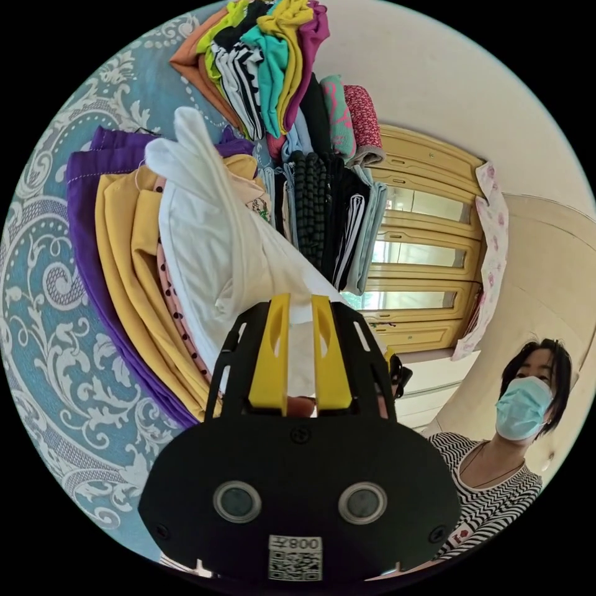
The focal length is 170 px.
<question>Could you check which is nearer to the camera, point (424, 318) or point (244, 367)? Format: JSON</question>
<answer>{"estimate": "point (244, 367)"}</answer>
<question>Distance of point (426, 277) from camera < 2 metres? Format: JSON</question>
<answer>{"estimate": true}</answer>
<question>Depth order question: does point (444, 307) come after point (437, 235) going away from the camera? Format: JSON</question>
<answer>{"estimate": true}</answer>
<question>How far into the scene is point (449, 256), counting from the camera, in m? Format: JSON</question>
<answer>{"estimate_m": 1.097}</answer>
